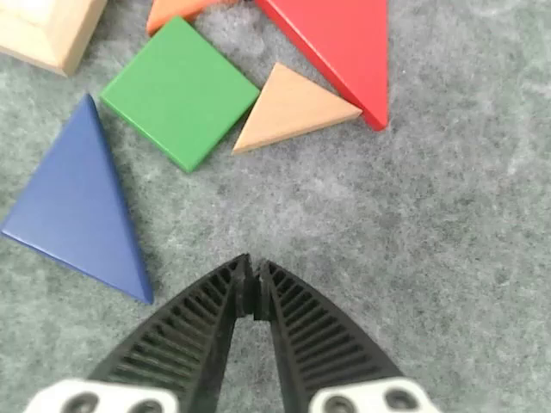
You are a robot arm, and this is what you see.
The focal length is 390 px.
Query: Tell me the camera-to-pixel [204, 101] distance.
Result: approximately 123 millimeters
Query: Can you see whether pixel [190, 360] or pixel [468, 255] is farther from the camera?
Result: pixel [468, 255]
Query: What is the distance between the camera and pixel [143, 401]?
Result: approximately 72 millimeters
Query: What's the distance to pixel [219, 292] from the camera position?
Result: approximately 108 millimeters
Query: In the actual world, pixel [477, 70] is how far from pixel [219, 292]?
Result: approximately 129 millimeters
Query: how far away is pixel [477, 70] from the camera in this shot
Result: approximately 152 millimeters
